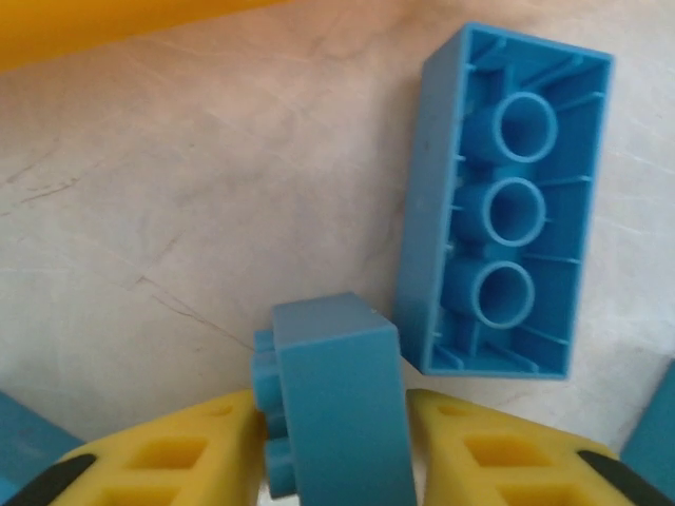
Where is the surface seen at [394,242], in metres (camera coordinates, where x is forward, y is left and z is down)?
(0.097, -0.015, -0.003)

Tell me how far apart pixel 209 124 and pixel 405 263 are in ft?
0.171

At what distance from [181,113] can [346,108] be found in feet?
0.116

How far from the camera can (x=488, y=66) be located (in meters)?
0.085

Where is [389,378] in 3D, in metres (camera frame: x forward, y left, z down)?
(0.065, -0.009, 0.019)

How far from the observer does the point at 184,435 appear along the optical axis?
0.070m

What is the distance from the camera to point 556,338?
83 millimetres

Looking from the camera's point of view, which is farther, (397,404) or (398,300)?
(398,300)

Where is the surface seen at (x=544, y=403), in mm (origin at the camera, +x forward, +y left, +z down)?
(108, -56, 39)

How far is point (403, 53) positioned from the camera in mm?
94

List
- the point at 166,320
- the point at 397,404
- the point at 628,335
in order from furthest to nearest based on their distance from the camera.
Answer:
the point at 628,335
the point at 166,320
the point at 397,404

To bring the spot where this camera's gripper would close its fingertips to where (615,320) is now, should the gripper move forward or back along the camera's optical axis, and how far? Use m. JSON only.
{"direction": "forward", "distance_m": 0.018}

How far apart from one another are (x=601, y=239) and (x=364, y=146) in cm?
6.9

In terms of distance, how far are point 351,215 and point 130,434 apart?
61 millimetres

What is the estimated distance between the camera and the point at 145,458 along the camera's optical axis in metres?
0.067

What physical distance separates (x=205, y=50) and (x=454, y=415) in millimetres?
88

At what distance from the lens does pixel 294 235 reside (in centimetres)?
9.3

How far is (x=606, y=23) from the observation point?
0.104 metres

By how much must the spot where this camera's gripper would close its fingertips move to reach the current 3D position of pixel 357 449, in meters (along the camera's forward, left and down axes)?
(-0.028, -0.003, -0.005)

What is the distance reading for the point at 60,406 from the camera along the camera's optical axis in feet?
0.281

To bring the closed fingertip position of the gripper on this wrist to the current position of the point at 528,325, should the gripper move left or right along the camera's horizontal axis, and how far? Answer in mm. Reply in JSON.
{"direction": "right", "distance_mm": 42}

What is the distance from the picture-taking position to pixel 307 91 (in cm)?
9.1

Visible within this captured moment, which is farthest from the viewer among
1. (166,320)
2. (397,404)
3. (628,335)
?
(628,335)

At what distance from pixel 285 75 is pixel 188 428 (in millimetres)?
73

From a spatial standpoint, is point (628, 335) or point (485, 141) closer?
point (485, 141)

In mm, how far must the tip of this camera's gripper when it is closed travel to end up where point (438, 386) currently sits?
27

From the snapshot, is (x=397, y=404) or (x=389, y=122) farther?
(x=389, y=122)
